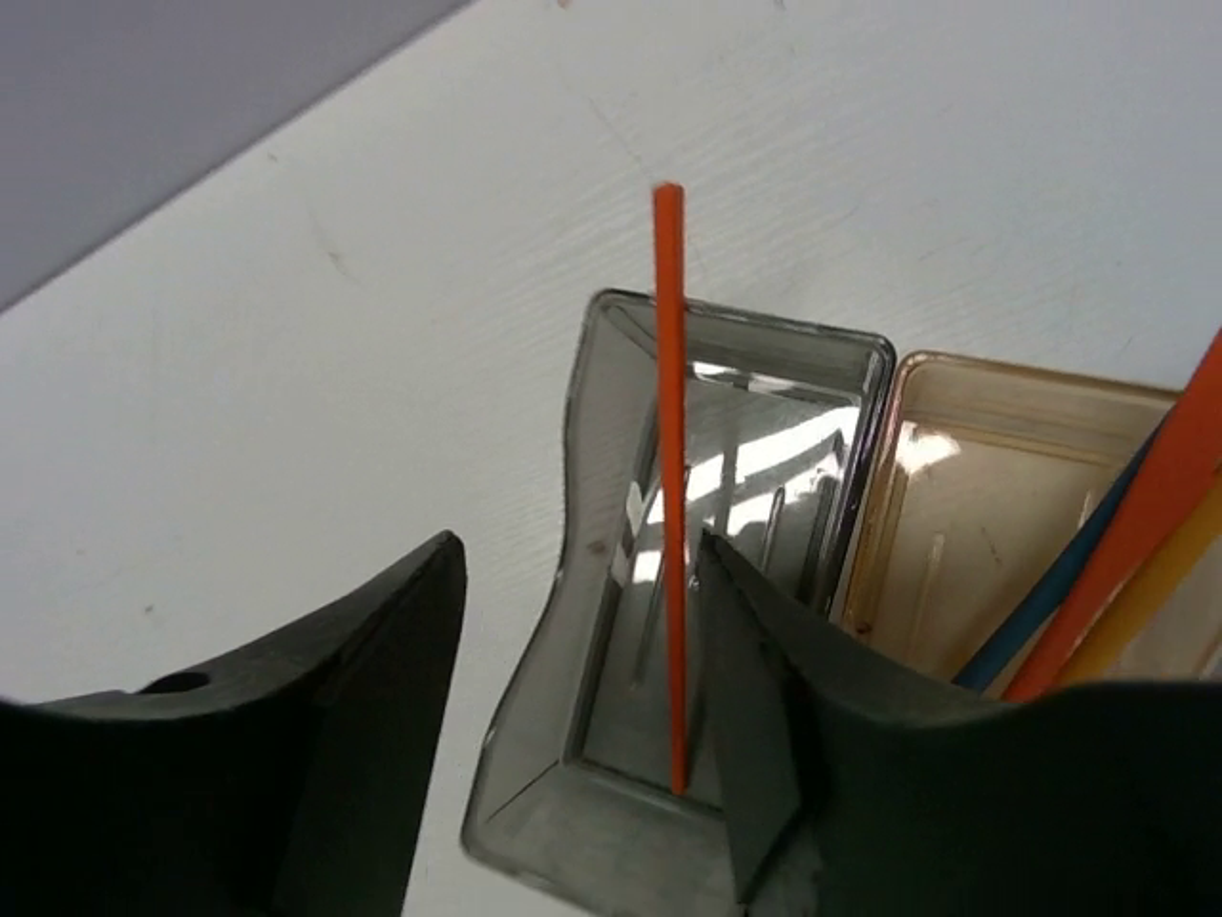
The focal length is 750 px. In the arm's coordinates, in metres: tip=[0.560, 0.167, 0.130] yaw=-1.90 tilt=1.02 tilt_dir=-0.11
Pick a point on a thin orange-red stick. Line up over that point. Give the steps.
Thin orange-red stick: at (669, 195)
Spot straight below the gripper: (672, 550)
Offset right in the image: about 0.011 m
Offset up in the image: about 0.085 m
Image right, in the arm's axes = (cos(yaw), sin(yaw)) = (cos(-1.90), sin(-1.90)) = (-0.323, -0.946)
Image up, in the arm's axes = (-sin(yaw), cos(yaw)) = (0.946, -0.323)
Move = offset right * image right + offset up * image up = 0.011 * (-0.323, -0.946) + 0.085 * (0.946, -0.323) = (0.077, -0.038) m
Target = tip + move = (0.560, 0.167) + (0.077, -0.038) = (0.637, 0.129) m
Distance to move = sqrt(0.077^2 + (-0.038)^2) = 0.086 m
Lined up already (within 0.02 m)? 0.086 >= 0.02, so no
